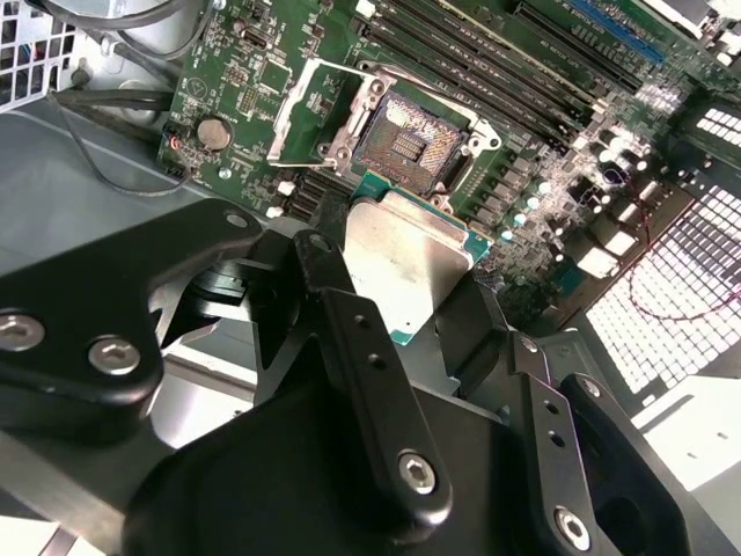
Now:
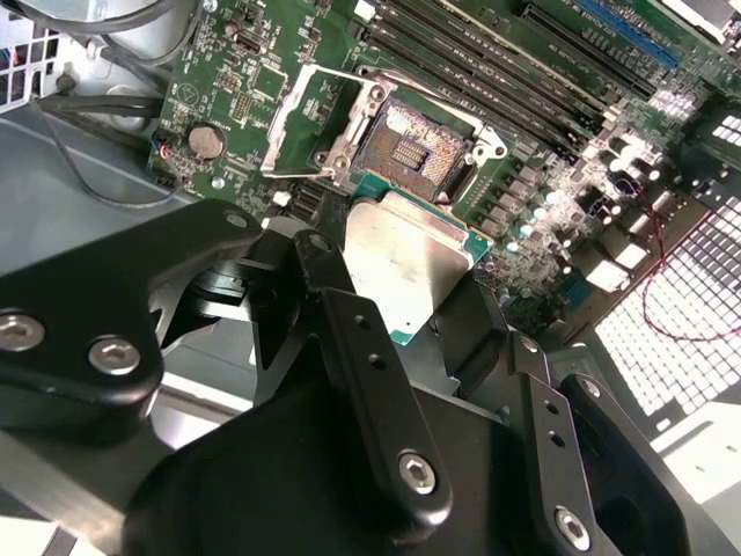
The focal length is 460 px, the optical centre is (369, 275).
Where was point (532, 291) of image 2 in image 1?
[526, 279]
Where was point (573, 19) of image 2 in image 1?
[563, 16]
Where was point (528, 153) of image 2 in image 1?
[521, 145]
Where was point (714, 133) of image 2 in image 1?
[698, 125]
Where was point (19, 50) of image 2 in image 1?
[38, 46]
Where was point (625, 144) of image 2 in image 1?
[614, 135]
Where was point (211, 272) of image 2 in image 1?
on the gripper
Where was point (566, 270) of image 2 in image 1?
[559, 258]
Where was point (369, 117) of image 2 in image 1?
[370, 110]
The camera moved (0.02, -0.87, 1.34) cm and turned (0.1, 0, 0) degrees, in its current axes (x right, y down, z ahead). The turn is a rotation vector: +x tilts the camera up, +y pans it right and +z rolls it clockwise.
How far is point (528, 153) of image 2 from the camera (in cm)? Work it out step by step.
Same point in image 1: (521, 145)
Lens distortion: small
Without the rotation = (521, 145) rotated by (-0.1, 0, 0) degrees = (521, 146)
Shift in x = 521 - 528 = -7 px, too small to triangulate
Depth ≈ 28.1 cm
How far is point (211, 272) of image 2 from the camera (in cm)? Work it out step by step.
Same point in image 1: it moves with the camera, so can't triangulate
Depth ≈ 10.5 cm
